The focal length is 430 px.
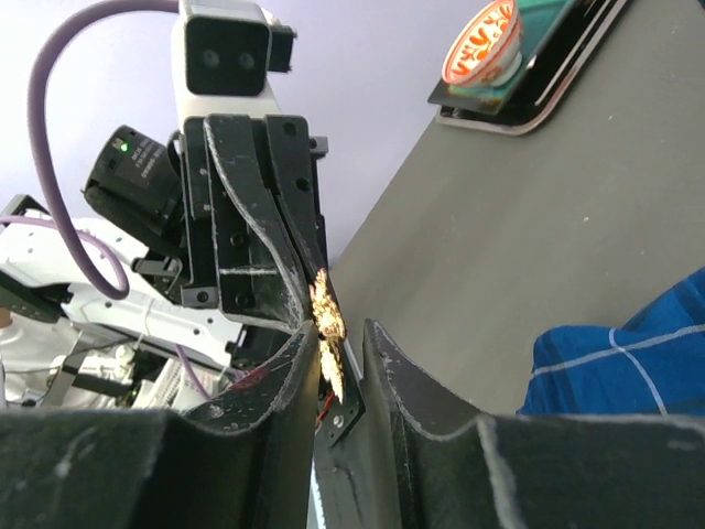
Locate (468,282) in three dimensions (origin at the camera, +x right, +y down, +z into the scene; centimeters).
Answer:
(12.2, 1.5, 45.4)

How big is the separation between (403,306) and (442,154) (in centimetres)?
24.3

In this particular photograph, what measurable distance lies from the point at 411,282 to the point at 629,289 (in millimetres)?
270

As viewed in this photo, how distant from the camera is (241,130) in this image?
0.208 meters

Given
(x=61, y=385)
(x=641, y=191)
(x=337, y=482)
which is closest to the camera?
(x=641, y=191)

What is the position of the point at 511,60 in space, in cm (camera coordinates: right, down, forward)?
(19.1, -24.9, 51.2)

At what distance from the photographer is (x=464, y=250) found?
0.485m

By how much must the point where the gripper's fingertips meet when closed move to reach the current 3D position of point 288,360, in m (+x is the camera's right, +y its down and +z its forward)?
(-0.012, 0.002, -0.046)

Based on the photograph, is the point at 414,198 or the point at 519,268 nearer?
the point at 519,268

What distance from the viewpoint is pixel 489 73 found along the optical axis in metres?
0.516

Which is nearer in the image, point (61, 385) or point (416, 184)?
point (416, 184)

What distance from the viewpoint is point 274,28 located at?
222mm

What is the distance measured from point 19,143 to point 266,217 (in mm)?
677

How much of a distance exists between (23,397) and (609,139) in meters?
1.031

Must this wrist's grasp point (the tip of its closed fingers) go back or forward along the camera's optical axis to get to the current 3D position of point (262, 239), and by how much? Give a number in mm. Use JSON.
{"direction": "forward", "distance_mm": 30}

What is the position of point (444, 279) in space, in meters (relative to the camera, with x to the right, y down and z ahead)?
(0.105, 0.013, 0.492)

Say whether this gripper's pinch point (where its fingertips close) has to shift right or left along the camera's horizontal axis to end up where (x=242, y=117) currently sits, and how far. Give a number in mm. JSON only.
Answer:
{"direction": "left", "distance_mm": 50}

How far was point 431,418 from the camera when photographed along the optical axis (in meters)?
0.070

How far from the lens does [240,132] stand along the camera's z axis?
208 mm

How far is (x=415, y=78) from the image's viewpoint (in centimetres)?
73.2

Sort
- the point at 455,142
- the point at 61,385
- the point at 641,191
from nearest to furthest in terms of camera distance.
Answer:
the point at 641,191 → the point at 455,142 → the point at 61,385

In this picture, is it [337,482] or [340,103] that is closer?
[337,482]

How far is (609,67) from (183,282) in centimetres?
44.6

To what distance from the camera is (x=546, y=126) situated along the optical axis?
46.2 centimetres

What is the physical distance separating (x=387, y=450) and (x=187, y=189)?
184mm

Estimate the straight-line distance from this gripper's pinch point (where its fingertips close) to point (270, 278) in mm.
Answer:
55

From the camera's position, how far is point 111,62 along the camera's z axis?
24.94 inches
